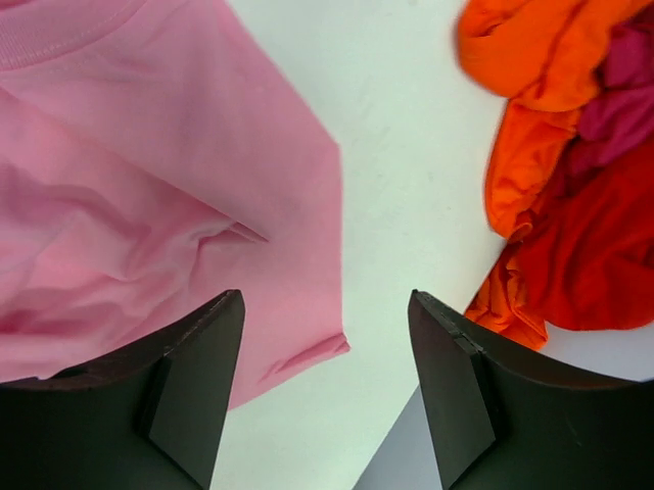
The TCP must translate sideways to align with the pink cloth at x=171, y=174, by 74 mm to the left.
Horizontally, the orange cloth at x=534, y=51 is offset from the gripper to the right.
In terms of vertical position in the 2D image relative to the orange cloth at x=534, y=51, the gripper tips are further down.
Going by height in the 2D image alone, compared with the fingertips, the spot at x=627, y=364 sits lower.
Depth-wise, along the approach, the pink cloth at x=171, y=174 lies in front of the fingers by 70 mm.
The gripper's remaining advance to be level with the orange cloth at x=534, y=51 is 221 mm.
